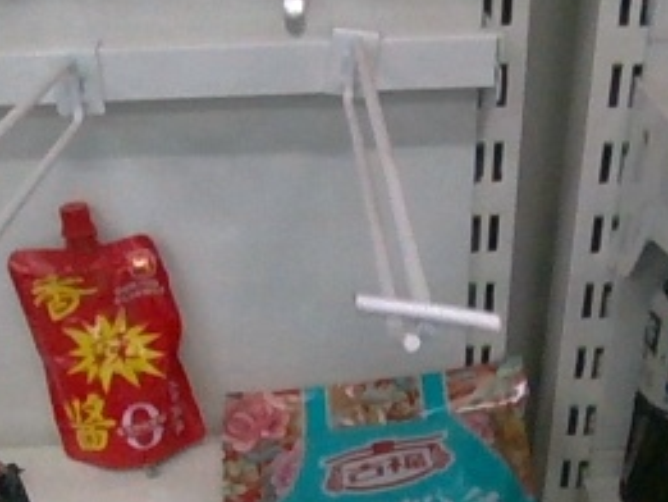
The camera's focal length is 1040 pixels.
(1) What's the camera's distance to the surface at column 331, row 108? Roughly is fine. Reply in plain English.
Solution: The distance from the camera to the surface at column 331, row 108 is 0.60m.
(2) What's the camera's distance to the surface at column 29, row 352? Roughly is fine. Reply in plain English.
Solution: The distance from the camera to the surface at column 29, row 352 is 0.66m.
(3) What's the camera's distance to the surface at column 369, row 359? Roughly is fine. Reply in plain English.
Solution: The distance from the camera to the surface at column 369, row 359 is 0.69m.
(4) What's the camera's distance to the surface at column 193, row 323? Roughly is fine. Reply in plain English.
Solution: The distance from the camera to the surface at column 193, row 323 is 0.66m.
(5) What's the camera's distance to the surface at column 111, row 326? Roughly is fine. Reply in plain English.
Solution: The distance from the camera to the surface at column 111, row 326 is 0.64m.
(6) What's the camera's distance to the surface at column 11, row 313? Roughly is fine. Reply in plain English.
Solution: The distance from the camera to the surface at column 11, row 313 is 0.65m.
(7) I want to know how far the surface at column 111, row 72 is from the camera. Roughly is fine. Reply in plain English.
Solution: Seen from the camera, the surface at column 111, row 72 lies at a depth of 0.55m.
